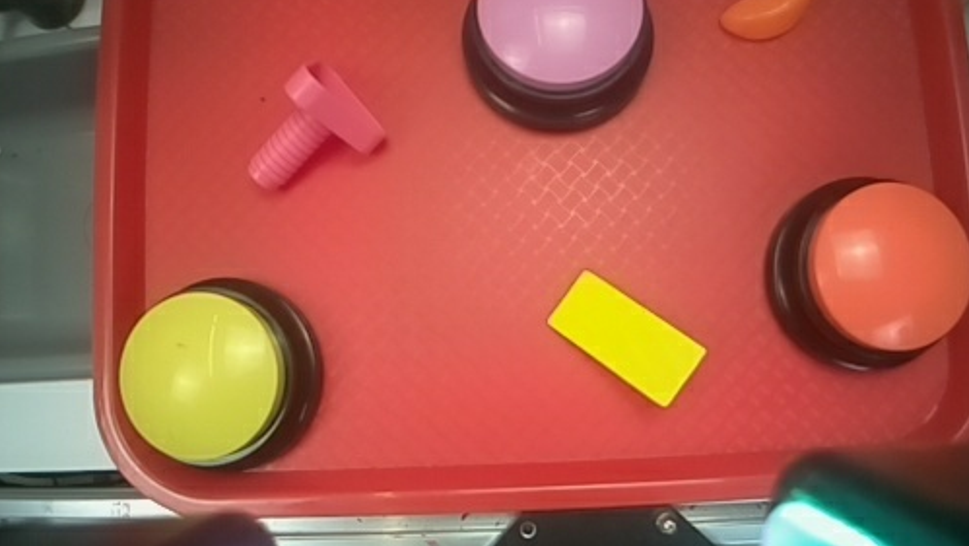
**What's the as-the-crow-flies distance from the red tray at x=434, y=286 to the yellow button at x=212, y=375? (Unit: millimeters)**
99 mm

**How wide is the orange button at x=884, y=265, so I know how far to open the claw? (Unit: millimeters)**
68 mm

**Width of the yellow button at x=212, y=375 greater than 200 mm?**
no

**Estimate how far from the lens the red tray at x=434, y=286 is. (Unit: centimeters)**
29.1 cm

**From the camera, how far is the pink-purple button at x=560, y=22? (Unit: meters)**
0.260 m

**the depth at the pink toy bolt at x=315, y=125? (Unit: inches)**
10.7 in

